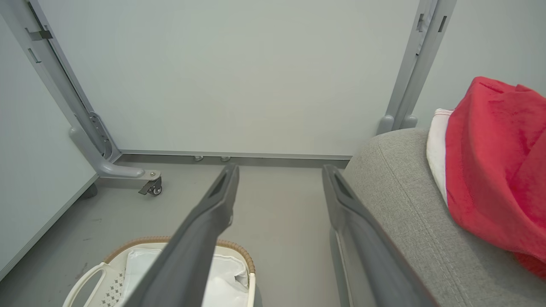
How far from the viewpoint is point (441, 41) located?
0.50 metres

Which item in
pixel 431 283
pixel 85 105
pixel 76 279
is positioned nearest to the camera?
pixel 431 283

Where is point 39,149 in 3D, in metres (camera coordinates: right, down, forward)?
(-0.595, -0.012, 0.505)

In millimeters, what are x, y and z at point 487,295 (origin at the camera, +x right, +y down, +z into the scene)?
(184, 121, 166)

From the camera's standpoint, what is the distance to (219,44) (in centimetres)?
54.1

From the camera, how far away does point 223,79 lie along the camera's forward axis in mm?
599

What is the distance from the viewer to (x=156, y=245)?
42.5cm

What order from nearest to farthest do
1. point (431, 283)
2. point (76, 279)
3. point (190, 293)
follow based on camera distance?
point (190, 293), point (431, 283), point (76, 279)

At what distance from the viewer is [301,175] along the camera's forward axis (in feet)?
2.52

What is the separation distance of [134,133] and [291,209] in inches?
24.16

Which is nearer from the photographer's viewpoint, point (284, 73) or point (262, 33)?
point (262, 33)

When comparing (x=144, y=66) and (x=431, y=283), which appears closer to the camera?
(x=431, y=283)

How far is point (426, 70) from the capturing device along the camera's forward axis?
539 millimetres

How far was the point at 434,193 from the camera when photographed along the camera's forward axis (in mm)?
251

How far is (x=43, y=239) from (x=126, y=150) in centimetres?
36.1

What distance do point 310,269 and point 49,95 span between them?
809 millimetres

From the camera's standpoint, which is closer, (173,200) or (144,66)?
(144,66)

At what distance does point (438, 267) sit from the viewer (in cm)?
20.1

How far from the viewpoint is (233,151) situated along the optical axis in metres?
0.76

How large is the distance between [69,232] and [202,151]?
46.4cm

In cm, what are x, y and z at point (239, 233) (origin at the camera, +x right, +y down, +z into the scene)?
(-9.4, 22.7, 58.9)

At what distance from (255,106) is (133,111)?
16.23 inches

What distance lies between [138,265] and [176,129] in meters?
0.44
